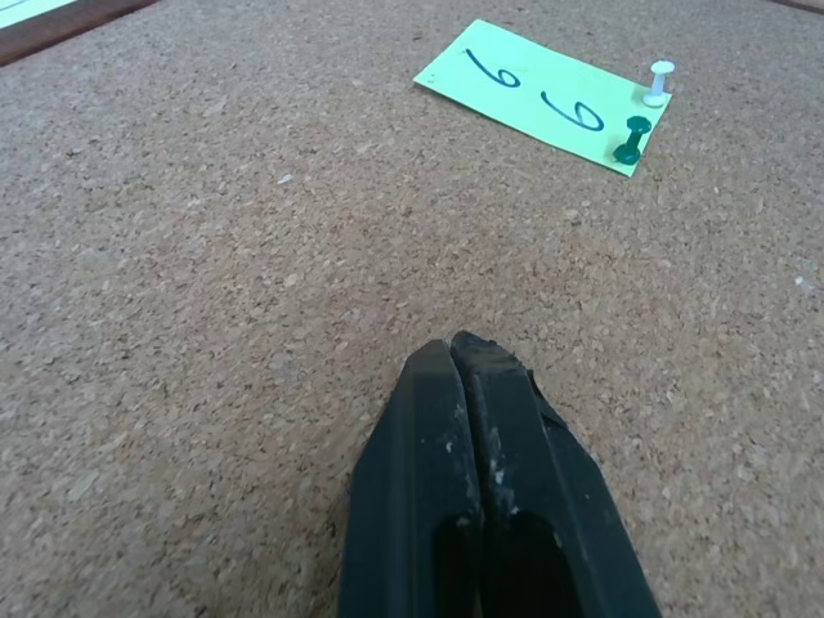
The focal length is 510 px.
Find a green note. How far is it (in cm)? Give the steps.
Pixel: (573, 106)
Edges: (442, 52), (627, 127)
Span in the image = sqrt((627 - 442)^2 + (127 - 52)^2) = 200 px
True span ≈ 7.1 cm
Depth = focal length * true span / span in the image = 510 * 7.1 / 200 = 18.1 cm
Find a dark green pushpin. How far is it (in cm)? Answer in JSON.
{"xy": [627, 153], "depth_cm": 15.1}
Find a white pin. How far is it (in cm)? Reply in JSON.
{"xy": [657, 97], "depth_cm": 17.3}
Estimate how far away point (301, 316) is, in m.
0.111
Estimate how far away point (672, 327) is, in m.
0.116
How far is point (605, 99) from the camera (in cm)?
17.3
